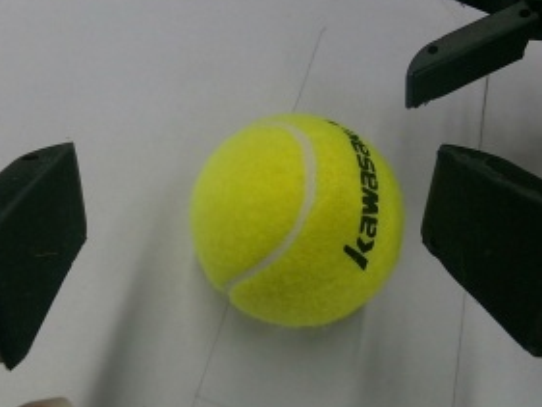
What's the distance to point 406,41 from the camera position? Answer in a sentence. Point 406,41 sits about 24.0 cm away.
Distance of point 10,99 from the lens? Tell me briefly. Approximately 16.3 cm.
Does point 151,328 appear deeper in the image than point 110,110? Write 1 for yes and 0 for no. 0
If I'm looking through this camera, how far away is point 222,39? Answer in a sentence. Point 222,39 sits about 20.6 cm away.
